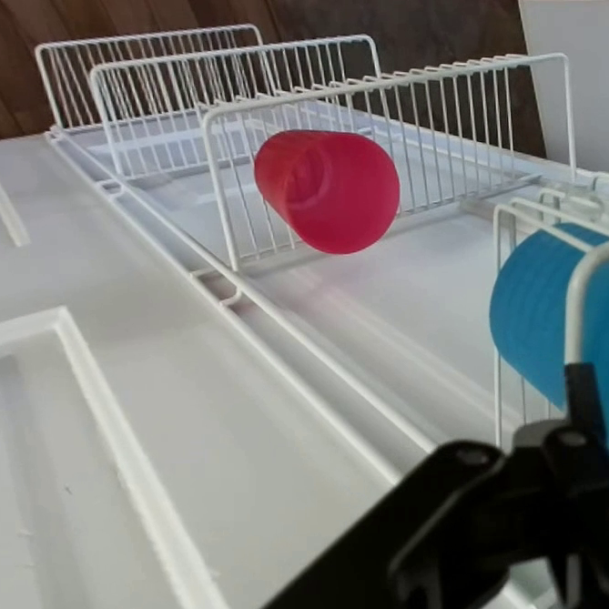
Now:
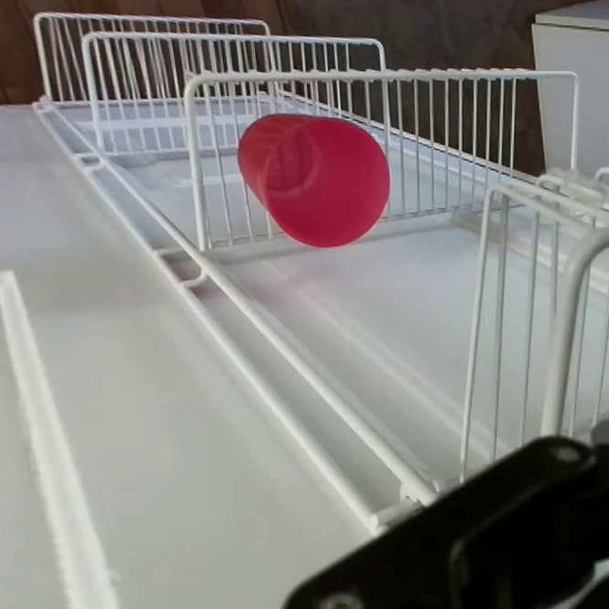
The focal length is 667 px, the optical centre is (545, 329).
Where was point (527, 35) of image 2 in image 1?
[514, 10]
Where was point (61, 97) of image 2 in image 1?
[70, 123]
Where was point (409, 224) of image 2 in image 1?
[421, 217]
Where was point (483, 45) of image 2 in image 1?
[471, 24]
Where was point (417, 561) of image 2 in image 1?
on the gripper
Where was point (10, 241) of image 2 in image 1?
[54, 276]
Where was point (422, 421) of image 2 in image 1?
[459, 411]
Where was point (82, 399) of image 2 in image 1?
[152, 420]
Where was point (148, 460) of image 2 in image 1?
[222, 470]
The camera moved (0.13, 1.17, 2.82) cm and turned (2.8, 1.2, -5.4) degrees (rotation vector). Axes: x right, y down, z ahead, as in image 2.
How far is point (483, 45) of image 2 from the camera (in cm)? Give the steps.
Same point in image 1: (471, 24)
Lens distortion: small
Corrected for the turn = (471, 24) rotated by (-2.8, -1.2, 5.4) degrees = (486, 56)
Shift in y = 56 - 45 = 11 px
Pixels from centre = 56 - 329 = -273 px
Depth = (focal length · move down - pixels from centre · move ahead) / shift = (667 · 1.17 - (-273) · 2.82) / 11 = (780.39 - (-769.86)) / 11 = 1550.25 / 11 = 140.9 cm
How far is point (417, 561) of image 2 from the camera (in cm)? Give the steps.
Same point in image 1: it moves with the camera, so can't triangulate
Depth by eye ≈ 9.3 cm
